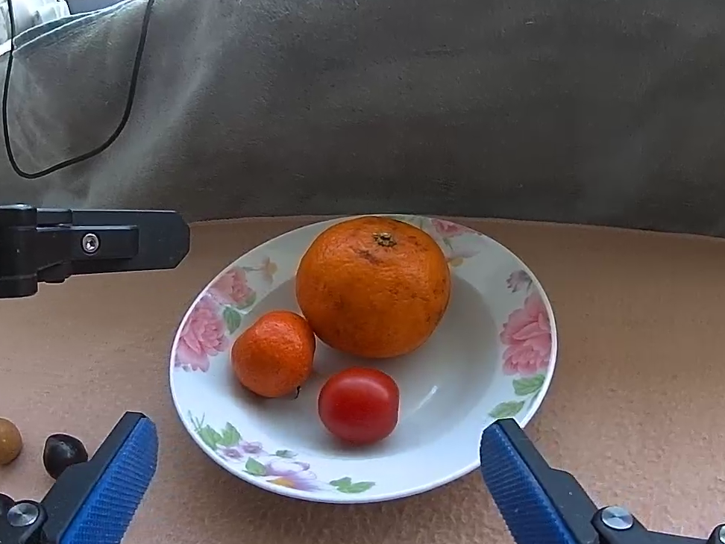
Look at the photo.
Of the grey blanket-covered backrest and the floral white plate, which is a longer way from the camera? The grey blanket-covered backrest.
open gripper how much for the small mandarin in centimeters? 3.9 centimetres.
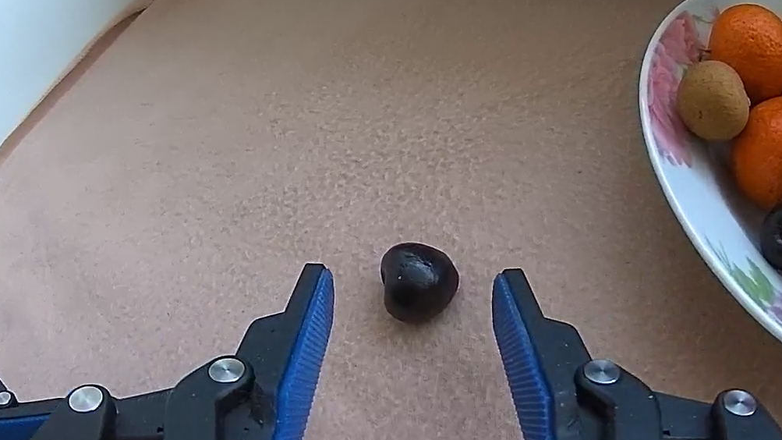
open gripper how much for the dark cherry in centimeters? 2.3 centimetres.
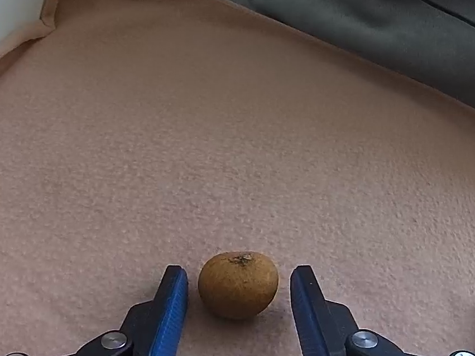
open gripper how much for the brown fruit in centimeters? 2.8 centimetres.
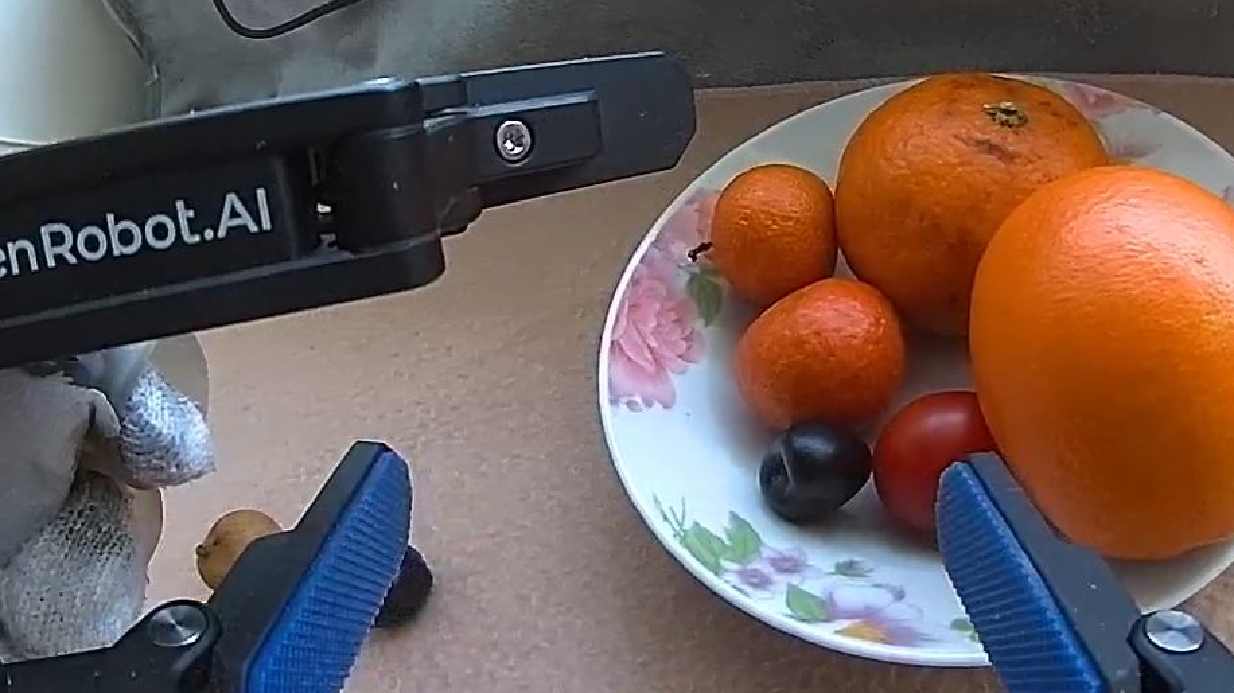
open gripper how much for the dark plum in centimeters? 2.4 centimetres.
